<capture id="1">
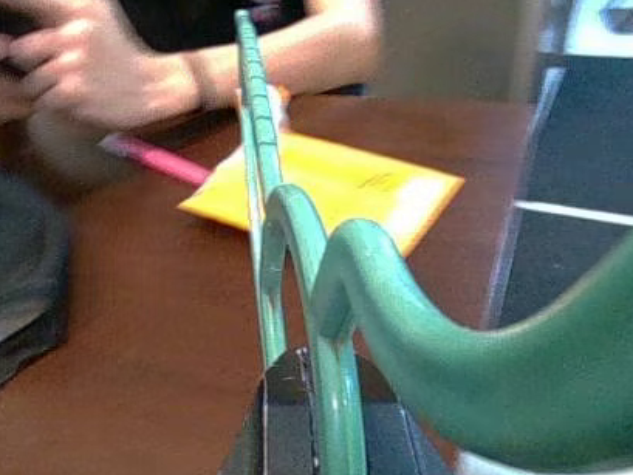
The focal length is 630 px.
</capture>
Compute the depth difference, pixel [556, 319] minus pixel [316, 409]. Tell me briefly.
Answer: Something like -1.0 inches.
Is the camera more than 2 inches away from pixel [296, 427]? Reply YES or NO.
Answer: YES
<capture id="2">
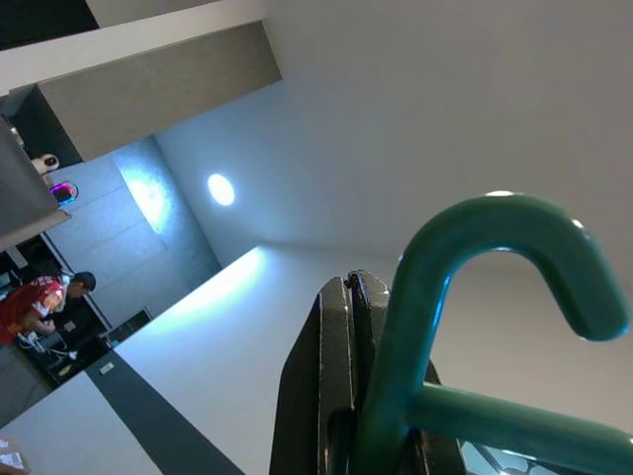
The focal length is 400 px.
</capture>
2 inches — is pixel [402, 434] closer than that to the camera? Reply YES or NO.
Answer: NO
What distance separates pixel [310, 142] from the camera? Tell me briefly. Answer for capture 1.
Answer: Depth: 18.1 inches.
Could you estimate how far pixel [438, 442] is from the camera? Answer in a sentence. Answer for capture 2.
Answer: It's 2.4 inches away.
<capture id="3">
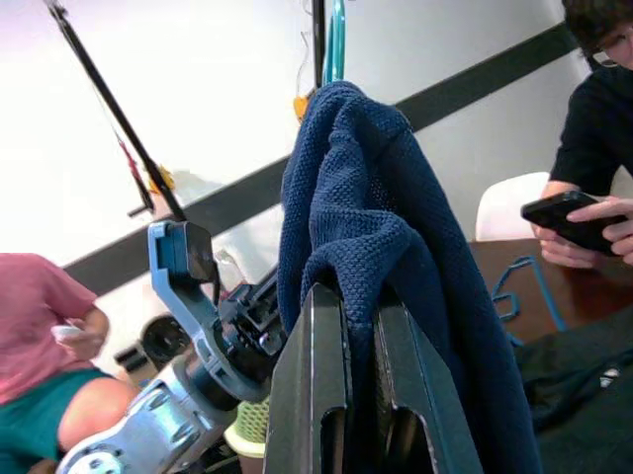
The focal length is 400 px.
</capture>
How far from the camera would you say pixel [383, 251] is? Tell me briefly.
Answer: About 3.4 inches from the camera.
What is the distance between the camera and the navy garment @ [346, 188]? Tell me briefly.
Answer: Around 4.2 inches.
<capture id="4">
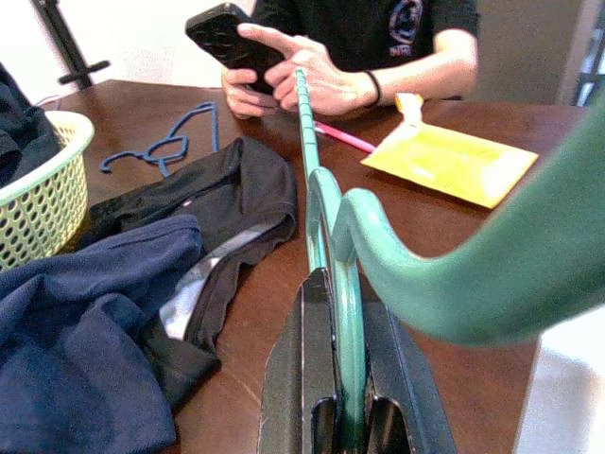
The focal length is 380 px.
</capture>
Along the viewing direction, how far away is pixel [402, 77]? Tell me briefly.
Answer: 21.4 inches or so.
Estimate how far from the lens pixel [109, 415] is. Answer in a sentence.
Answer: That's 8.1 inches.
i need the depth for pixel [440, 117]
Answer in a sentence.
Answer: The camera is 20.2 inches from pixel [440, 117].
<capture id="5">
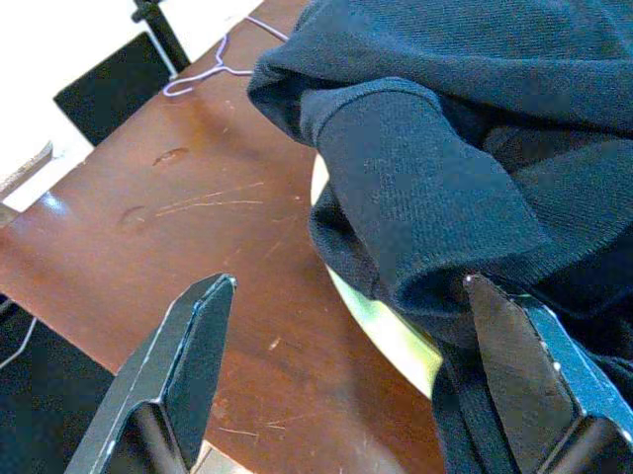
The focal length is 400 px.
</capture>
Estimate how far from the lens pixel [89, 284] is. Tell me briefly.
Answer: 15.2 inches, roughly.
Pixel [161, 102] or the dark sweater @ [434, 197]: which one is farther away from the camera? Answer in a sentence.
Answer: Pixel [161, 102] is deeper.
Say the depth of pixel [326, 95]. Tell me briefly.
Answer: Roughly 6.0 inches from the viewpoint.
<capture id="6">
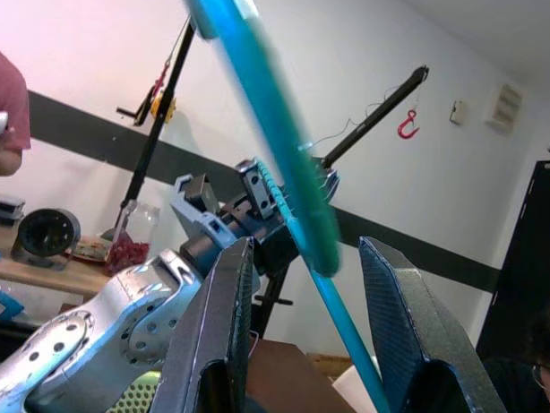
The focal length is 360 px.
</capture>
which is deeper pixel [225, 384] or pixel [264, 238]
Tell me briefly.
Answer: Pixel [264, 238], I'd say.
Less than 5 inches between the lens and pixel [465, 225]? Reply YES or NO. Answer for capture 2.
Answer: YES
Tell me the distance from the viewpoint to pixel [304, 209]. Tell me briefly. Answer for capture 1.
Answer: 3.5 inches.
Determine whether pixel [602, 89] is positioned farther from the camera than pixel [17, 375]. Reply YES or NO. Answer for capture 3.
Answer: NO
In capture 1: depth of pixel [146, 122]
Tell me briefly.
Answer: Approximately 19.1 inches.
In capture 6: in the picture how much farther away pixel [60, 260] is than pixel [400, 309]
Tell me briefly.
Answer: Just about 36.6 inches.
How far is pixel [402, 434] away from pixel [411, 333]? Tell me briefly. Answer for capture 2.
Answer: Approximately 0.6 inches.
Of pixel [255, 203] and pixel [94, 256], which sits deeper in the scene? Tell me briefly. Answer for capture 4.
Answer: Pixel [255, 203], I'd say.
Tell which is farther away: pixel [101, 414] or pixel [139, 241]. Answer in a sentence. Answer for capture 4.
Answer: The more distant is pixel [139, 241].
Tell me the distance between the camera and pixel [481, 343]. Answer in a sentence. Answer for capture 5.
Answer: It's 3.7 inches away.
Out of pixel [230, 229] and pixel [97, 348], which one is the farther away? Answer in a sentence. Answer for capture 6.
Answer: I think pixel [230, 229].
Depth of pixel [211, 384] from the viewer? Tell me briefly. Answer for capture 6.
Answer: Estimated at 2.6 inches.
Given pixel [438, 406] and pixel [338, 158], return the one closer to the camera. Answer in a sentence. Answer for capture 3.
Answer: Pixel [438, 406] is nearer the lens.
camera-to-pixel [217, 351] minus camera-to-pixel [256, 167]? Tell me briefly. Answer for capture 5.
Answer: Just about -13.0 inches.
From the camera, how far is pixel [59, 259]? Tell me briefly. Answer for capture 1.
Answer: Somewhere near 13.7 inches.
